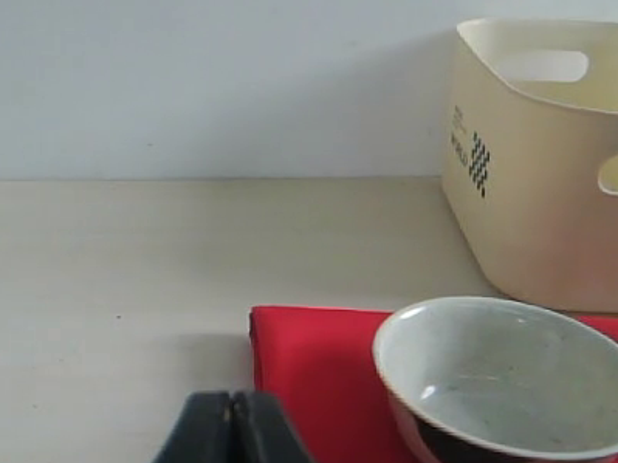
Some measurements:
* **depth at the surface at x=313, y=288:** 0.52 metres
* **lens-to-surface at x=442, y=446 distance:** 0.33 metres
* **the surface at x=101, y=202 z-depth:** 0.62 metres
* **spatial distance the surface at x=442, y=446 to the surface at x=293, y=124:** 0.38 metres
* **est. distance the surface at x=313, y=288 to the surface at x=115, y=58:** 0.25 metres
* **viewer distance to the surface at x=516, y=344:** 0.40 metres
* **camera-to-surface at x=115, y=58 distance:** 0.60 metres
